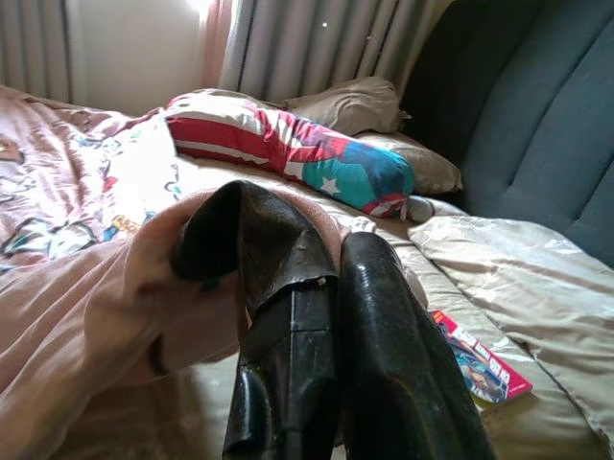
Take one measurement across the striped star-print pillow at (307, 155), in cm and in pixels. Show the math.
True span ≈ 83.9 cm
Edge pixels: (165, 110), (413, 189)
Span in pixels = √((413 - 165)² + (189 - 110)²) = 260 px
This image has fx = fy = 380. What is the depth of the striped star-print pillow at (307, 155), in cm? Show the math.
Distance = focal length · true span / span in pixels = 380 · 83.9 / 260 = 122.6 cm
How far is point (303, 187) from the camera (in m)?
1.244
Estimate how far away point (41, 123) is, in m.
1.153
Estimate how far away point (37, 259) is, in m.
0.592
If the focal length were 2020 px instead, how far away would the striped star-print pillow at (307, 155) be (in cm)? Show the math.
Distance = focal length · true span / span in pixels = 2020 · 83.9 / 260 = 651.8 cm
